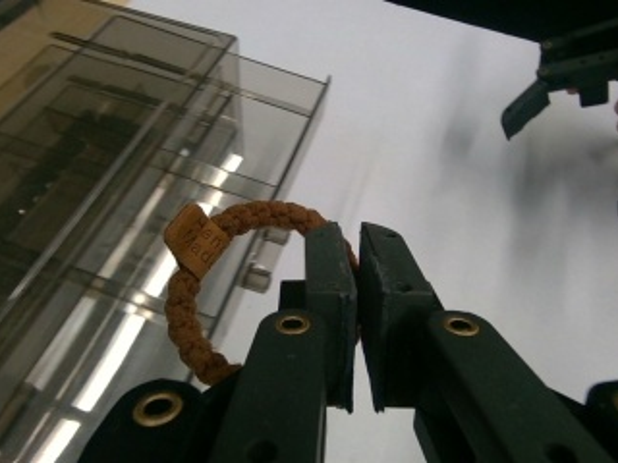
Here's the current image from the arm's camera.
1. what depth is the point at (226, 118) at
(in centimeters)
~26.3 cm
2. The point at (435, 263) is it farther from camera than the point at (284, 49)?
nope
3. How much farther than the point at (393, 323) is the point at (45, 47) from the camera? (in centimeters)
~19.6 cm
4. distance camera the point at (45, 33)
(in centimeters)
~26.9 cm
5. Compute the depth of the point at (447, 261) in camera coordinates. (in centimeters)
~29.5 cm
